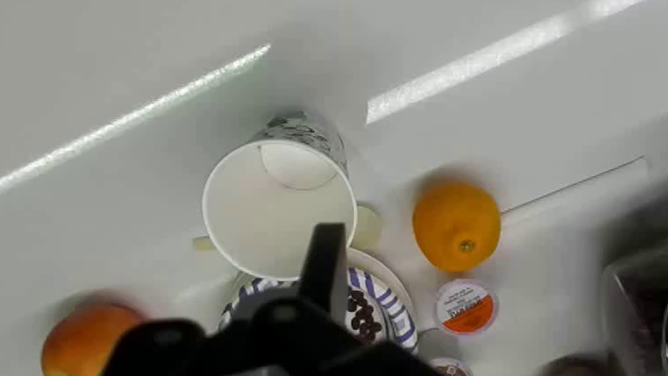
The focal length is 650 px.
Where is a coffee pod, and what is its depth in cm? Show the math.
Position in the image: (466, 306)
Endpoints: (436, 307), (497, 307)
Size in the image = 497 - 436 = 61 px
Real size: about 4.4 cm
Distance = focal length * real size / size in the image = 650 * 4.4 / 61 = 46.9 cm
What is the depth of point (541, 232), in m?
0.503
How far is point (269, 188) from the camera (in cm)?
46.1
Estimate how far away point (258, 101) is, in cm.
46.5
